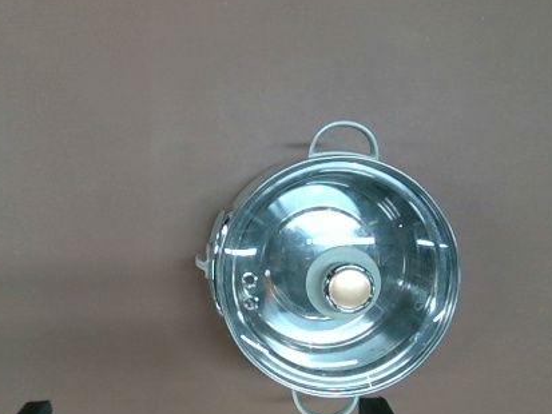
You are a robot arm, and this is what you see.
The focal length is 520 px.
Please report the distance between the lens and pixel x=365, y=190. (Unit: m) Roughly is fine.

About 0.57 m.

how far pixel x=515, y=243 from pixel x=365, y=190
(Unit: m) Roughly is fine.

I'd say 0.23 m.

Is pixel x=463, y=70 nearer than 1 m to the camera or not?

yep

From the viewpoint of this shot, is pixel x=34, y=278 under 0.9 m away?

yep

